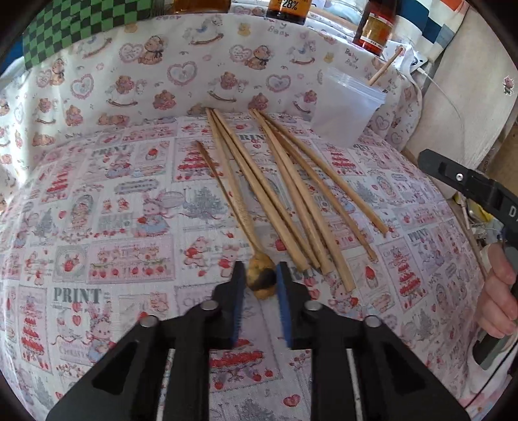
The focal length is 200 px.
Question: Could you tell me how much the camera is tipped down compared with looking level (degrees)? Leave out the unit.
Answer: 52

